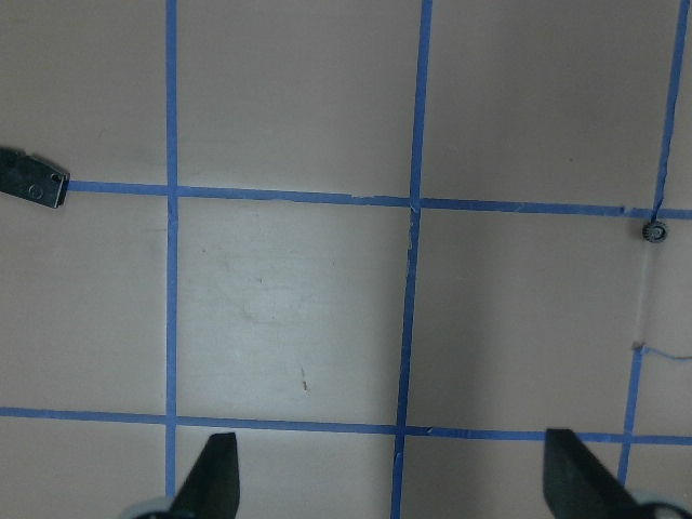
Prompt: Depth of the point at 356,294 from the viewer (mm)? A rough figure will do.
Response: 507 millimeters

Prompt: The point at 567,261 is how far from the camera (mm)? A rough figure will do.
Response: 504 millimeters

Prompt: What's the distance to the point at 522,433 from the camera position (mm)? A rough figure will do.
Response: 528 millimeters

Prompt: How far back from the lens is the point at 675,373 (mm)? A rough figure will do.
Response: 521 millimeters

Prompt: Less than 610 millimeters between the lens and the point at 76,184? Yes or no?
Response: yes

